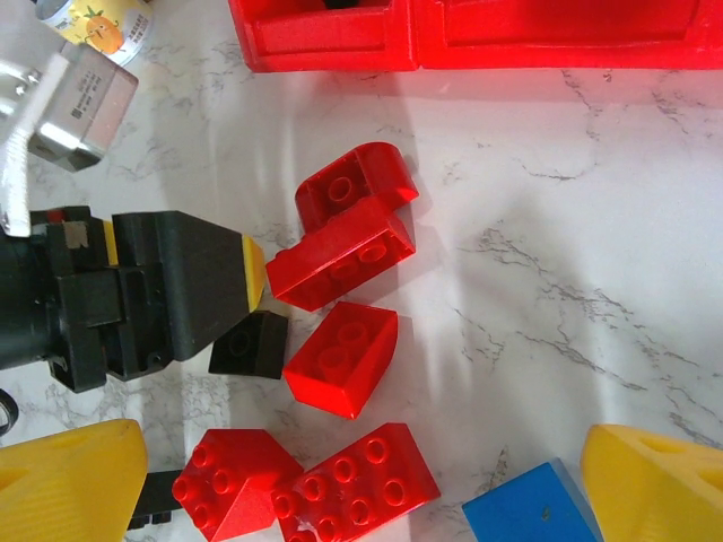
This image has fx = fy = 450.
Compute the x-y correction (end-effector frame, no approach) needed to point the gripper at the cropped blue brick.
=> right by 5.2cm; down by 4.6cm
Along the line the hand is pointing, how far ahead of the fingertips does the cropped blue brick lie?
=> 2.1cm
